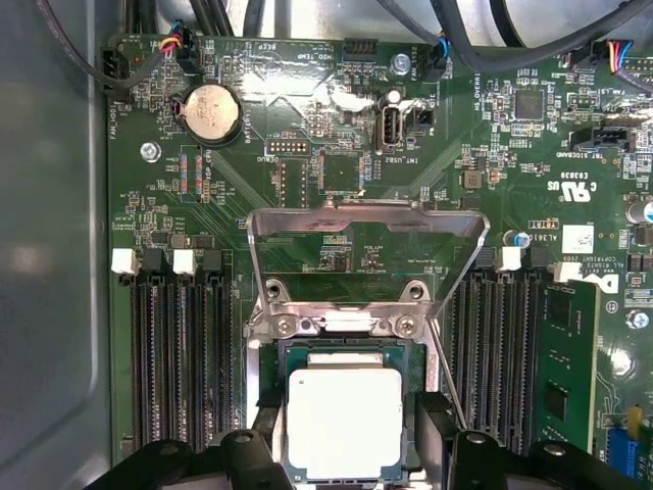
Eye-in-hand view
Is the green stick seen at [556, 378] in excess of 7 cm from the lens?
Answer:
yep
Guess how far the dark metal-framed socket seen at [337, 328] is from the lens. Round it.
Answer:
It's 6 in away.
